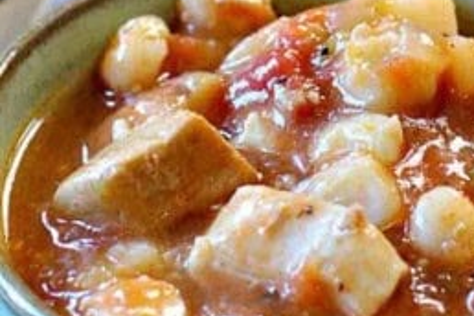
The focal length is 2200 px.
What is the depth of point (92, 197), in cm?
37.4
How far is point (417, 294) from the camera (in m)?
0.36
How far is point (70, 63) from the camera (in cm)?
41.2
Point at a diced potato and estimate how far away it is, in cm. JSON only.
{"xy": [300, 248], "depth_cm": 35.6}
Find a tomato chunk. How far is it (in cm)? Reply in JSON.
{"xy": [282, 61], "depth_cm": 39.5}
